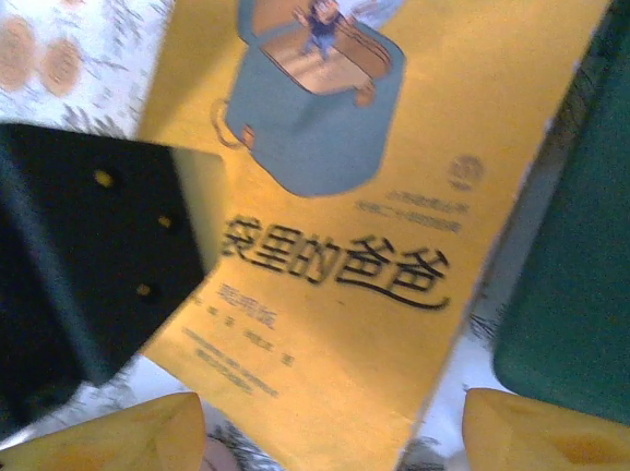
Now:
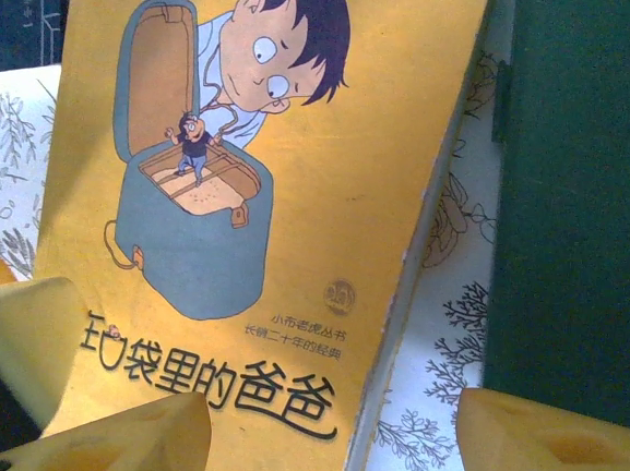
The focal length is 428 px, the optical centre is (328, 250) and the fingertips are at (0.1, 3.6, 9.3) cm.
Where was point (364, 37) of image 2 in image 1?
out of view
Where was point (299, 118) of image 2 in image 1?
[441, 0]
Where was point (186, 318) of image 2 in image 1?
[292, 196]
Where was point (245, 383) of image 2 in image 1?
[349, 258]
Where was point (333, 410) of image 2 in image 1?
[445, 281]
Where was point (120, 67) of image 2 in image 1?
out of view
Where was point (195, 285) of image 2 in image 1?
[307, 163]
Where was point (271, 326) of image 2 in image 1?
[386, 202]
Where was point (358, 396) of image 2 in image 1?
[476, 266]
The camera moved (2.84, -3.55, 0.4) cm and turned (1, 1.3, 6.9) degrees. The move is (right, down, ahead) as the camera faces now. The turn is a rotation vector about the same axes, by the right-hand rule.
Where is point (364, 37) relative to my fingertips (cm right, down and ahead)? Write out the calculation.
Same point in image 1: out of view, so can't triangulate
Depth by eye ≈ 10.8 cm
Right of the camera = (x − centre x) × depth ÷ focal length = (364 − 328) × 10.8 ÷ 428 = 0.9 cm
Down from the camera = (y − centre y) × depth ÷ focal length = (37 − 250) × 10.8 ÷ 428 = -5.4 cm
From the fingertips = (right, down, depth) − fingertips = (0.9, -5.4, 10.8) − (0.1, 3.6, 9.3) = (0.8, -9.0, 1.5) cm
Would closing now pinch that exact spot? no
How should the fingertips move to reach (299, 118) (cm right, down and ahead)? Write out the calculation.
Same point in image 1: (441, 0)
Lens distortion: small
With the camera's turn undone = (441, 0) rotated by (-1, -1.3, -6.9) degrees = (400, 0)
Shift in y = 0 − 118 = -118 px
Pixels from centre = 0 − 250 = -250 px
Depth = (focal length × move down − pixels from centre × move ahead) ÷ shift = (428 × (-3.55) − (-250) × 0.4) ÷ (-118) = (-1519.4 − (-100)) ÷ (-118) = -1419.4 ÷ (-118) = 12.0 cm
Right of the camera = (x − centre x) × depth ÷ focal length = (299 − 328) × 12.0 ÷ 428 = -0.8 cm
Down from the camera = (y − centre y) × depth ÷ focal length = (118 − 250) × 12.0 ÷ 428 = -3.7 cm
From the fingertips = (right, down, depth) − fingertips = (-0.8, -3.7, 12.0) − (0.1, 3.6, 9.3) = (-0.9, -7.3, 2.7) cm
Would closing now pinch that exact spot? no
